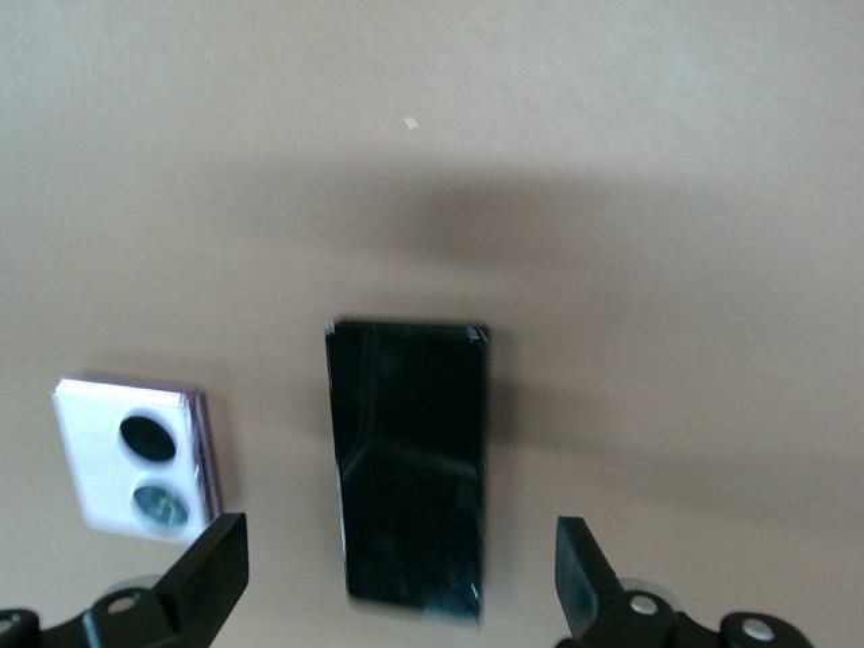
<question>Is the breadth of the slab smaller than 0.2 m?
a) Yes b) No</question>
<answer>a)</answer>
